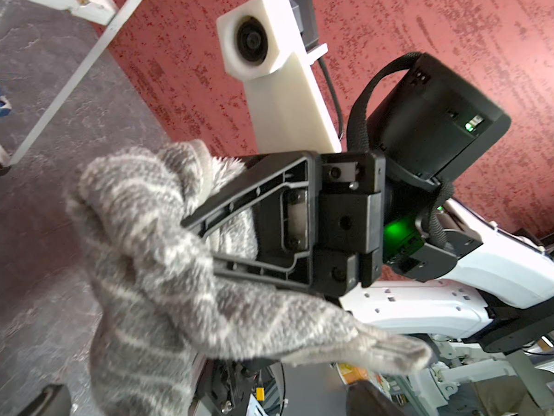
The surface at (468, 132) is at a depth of 22 cm.
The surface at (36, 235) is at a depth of 24 cm.
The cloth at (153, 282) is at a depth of 9 cm.
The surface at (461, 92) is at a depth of 21 cm.
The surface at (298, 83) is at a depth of 17 cm.
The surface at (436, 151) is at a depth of 22 cm.
